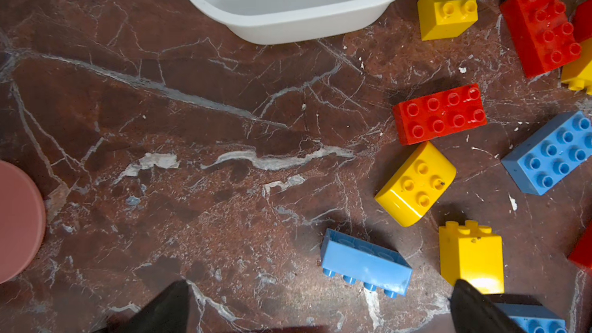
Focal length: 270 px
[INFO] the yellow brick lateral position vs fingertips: 11.2 centimeters right
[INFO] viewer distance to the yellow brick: 19.3 centimeters
